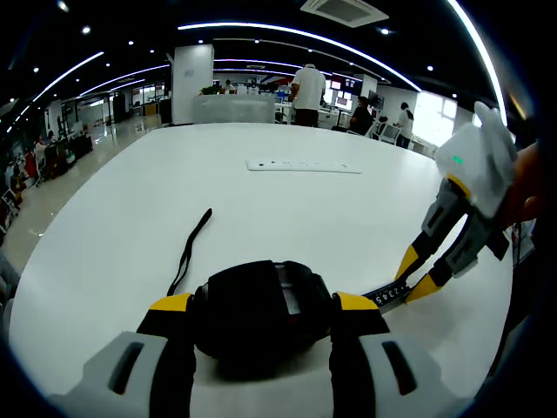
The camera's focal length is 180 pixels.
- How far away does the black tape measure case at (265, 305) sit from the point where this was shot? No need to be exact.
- It's 0.08 m away.
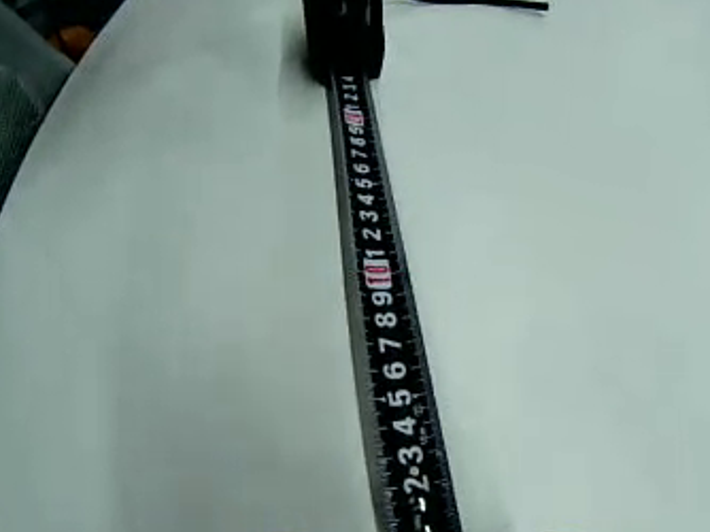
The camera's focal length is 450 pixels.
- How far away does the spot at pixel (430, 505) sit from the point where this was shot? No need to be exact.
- It's 0.13 m away.
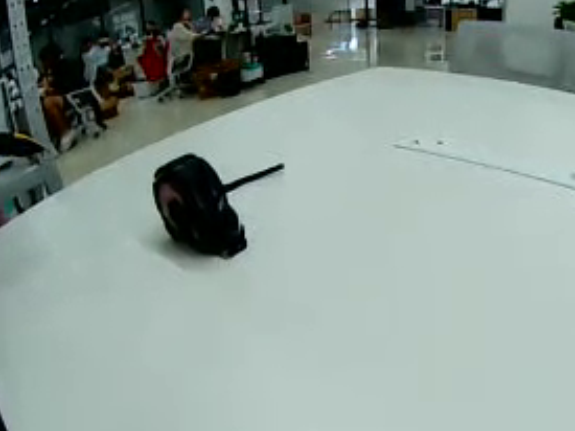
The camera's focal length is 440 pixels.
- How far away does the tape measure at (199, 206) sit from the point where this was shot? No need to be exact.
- It's 0.41 m away.
